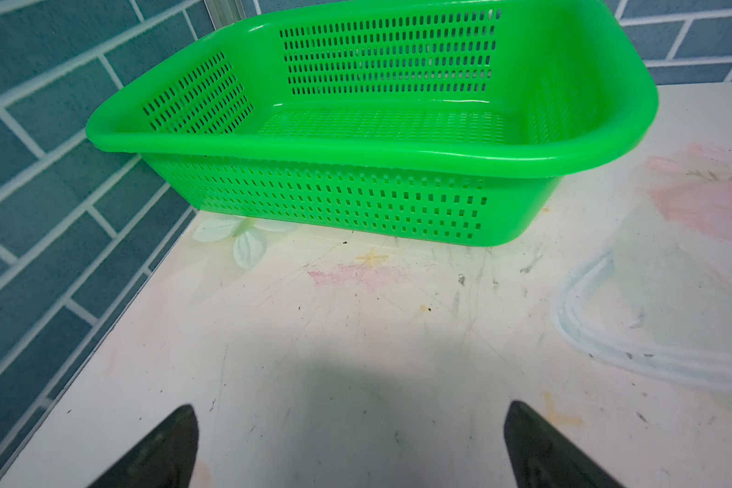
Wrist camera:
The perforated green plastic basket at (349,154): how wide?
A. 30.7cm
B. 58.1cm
A. 30.7cm
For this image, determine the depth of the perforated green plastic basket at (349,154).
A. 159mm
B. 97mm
A. 159mm
